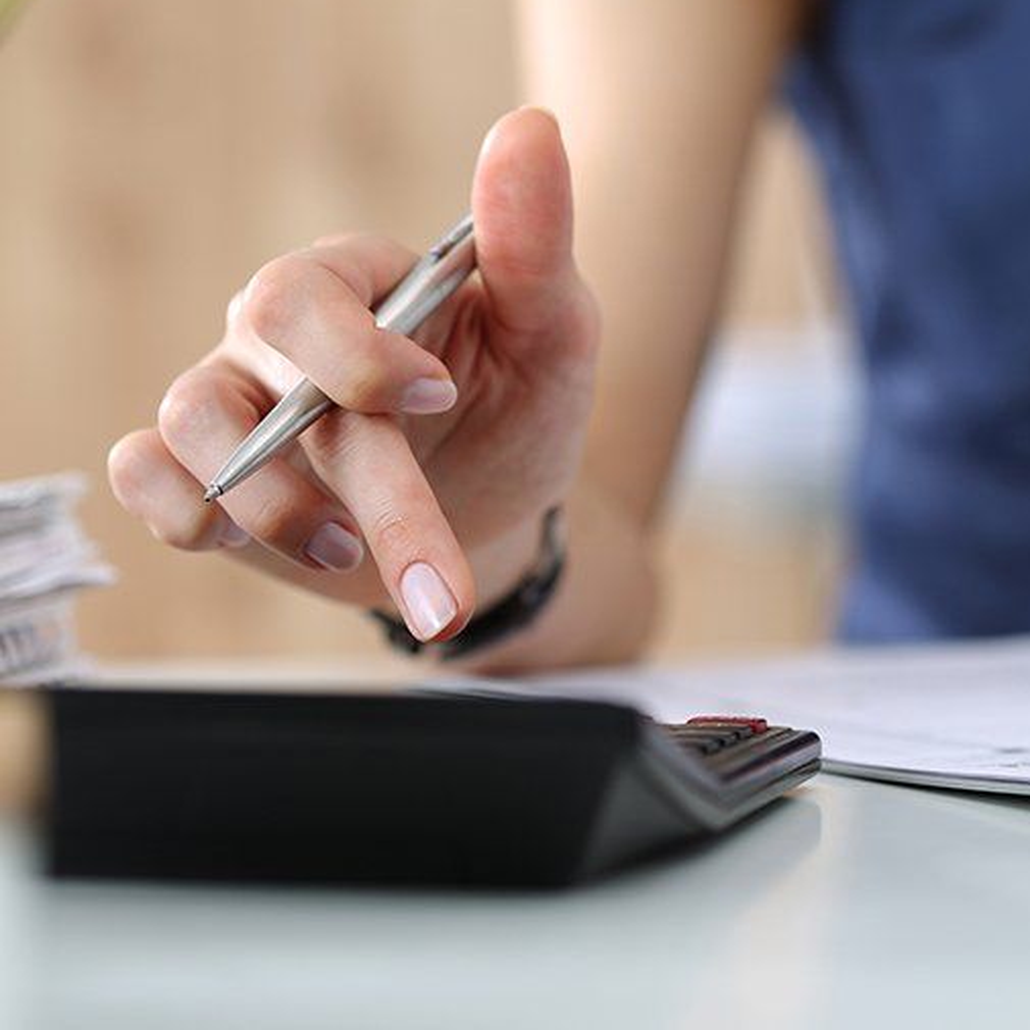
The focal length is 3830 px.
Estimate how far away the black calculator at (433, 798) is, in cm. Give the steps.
Opposite edges: (48, 754), (818, 769)
Actual size ≈ 13.4 cm
Apparent size = √((818 - 48)² + (769 - 754)²) = 770 px
Distance from the camera = focal length · actual size / apparent size = 3830 · 13.4 / 770 = 66.7 cm
